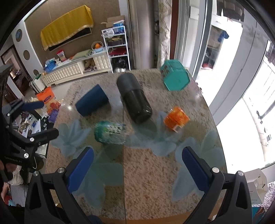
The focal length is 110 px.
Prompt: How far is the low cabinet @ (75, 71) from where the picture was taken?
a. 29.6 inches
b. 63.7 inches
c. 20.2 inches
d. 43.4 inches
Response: b

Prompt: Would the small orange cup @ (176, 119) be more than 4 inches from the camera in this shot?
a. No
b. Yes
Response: b

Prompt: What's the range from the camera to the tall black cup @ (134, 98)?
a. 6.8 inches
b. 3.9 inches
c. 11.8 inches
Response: c

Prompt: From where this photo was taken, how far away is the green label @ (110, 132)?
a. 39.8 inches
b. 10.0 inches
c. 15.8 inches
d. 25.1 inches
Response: b

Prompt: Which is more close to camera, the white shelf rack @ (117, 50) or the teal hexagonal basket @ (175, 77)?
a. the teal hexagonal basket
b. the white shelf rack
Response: a

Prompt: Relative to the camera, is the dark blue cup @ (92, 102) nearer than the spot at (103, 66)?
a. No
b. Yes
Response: b

